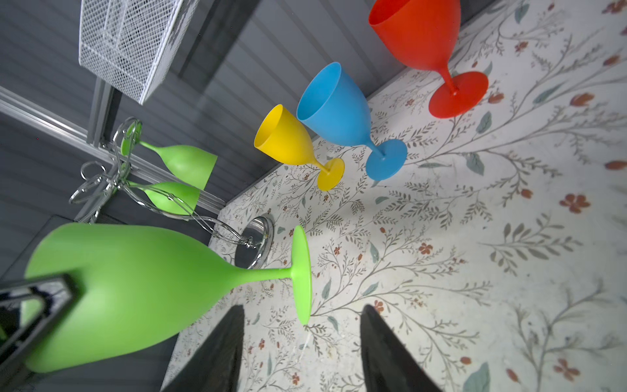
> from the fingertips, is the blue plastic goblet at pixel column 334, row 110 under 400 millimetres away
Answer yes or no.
yes
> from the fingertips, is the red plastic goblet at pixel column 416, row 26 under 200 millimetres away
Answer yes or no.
no
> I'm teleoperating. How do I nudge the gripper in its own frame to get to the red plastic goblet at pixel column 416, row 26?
124 millimetres to the right, then 128 millimetres up, then 214 millimetres forward
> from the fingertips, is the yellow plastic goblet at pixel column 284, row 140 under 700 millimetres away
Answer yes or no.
yes
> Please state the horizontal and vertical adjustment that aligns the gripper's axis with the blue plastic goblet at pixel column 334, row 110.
42 millimetres to the right, then 49 millimetres up
